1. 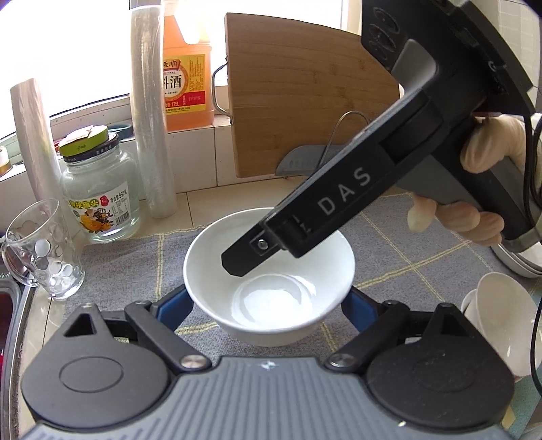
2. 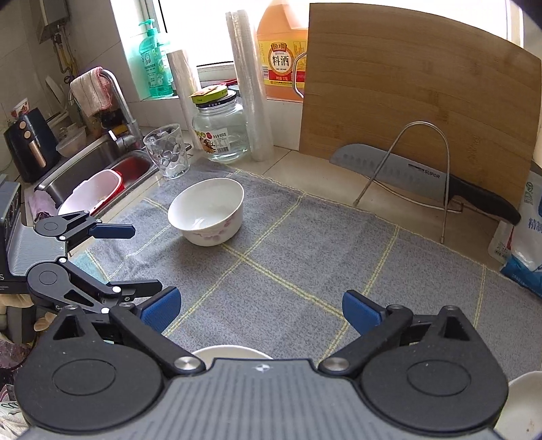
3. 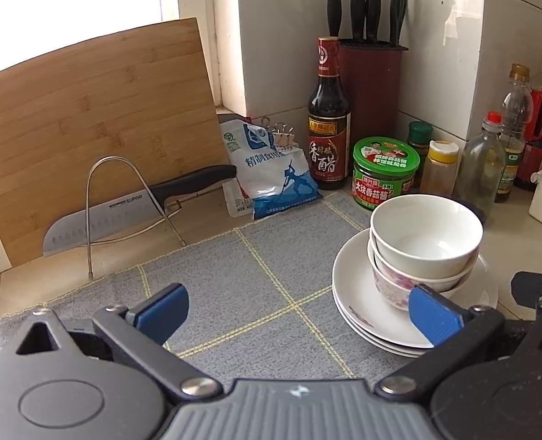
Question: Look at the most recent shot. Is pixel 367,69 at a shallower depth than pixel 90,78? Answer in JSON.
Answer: {"estimate": false}

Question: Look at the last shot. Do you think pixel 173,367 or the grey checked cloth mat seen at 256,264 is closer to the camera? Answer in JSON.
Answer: {"estimate": "pixel 173,367"}

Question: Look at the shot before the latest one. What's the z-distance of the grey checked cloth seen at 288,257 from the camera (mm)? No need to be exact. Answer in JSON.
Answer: {"estimate_mm": 315}

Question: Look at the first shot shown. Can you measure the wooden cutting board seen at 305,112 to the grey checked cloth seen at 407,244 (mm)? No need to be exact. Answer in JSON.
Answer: {"estimate_mm": 246}

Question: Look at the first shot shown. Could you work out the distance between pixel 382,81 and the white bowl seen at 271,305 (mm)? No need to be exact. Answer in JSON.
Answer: {"estimate_mm": 459}

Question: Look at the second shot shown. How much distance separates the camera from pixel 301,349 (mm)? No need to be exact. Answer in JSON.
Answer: {"estimate_mm": 233}

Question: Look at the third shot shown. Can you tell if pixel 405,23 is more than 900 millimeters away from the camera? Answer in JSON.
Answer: {"estimate": false}

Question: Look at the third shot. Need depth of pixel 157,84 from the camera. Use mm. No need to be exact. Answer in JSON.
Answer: {"estimate_mm": 418}

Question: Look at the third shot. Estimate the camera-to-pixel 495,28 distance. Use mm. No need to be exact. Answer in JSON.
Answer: {"estimate_mm": 358}

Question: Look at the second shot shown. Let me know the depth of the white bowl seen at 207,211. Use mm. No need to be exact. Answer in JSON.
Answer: {"estimate_mm": 381}

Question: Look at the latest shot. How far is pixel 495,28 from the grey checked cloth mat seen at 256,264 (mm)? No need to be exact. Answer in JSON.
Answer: {"estimate_mm": 488}

